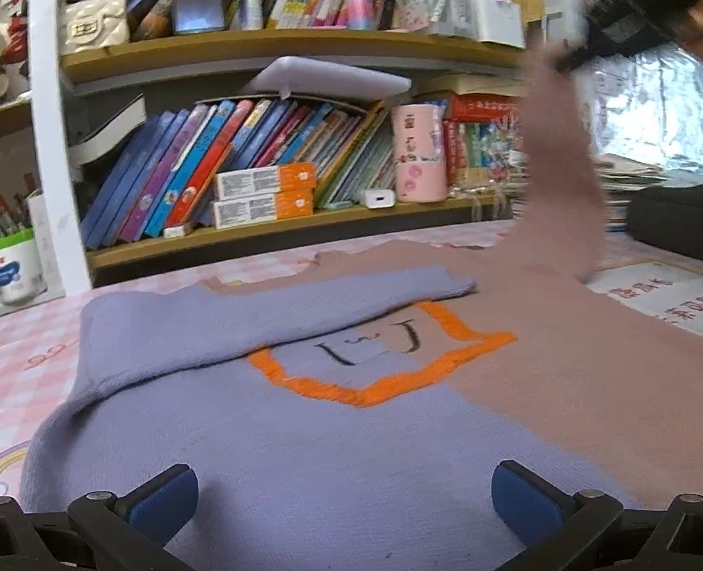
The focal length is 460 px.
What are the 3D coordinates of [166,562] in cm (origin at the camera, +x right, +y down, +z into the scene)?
(-3.1, 4.5, 6.2)

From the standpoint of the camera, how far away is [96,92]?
0.617 meters

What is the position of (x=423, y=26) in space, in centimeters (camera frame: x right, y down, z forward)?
(11.9, -43.9, 68.0)

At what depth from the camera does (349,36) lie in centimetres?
64.1

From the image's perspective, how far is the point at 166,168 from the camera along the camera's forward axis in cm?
64.3

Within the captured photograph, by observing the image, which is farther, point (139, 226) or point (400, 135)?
point (400, 135)

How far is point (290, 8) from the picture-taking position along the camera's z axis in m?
0.661

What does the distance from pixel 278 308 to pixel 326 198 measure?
43.8 cm

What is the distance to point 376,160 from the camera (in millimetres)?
773

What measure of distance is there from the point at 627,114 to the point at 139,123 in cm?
159.9

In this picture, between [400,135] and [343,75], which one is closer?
[343,75]

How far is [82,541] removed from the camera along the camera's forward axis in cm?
6.9

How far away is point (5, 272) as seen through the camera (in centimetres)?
53.6

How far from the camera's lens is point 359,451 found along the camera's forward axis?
17.1 cm

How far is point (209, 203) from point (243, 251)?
9.6 centimetres

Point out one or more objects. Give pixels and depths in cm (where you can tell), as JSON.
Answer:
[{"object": "sweater", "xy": [346, 423], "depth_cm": 19.2}, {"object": "mauve sleeve", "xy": [561, 176]}]

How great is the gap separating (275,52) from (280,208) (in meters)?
0.271

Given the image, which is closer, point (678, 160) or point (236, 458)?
point (236, 458)
